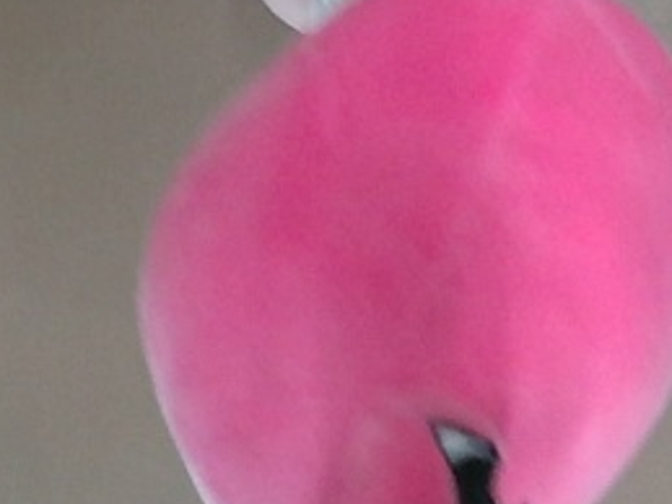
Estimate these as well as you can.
**Tell me how far into the scene the point at (533,437) sits, measured from the camera. (in inches)**
about 6.4 inches

**Find out if the point at (426,45) is farther than 4 inches from the camera**
yes

**How far does the camera sit from the pink toy seen at (450,253)? (in inches)**
about 6.5 inches

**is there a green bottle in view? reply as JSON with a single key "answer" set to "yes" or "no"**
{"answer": "no"}

**Depth to the point at (540,375), please. (in inches)**
about 6.4 inches

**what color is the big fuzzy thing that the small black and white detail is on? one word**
Pink

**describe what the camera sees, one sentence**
A close-up of a large, soft-looking pink object with a small black and white detail near the bottom, against a plain grayish-brown background.

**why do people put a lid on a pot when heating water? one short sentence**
It traps heat so the water boils faster.

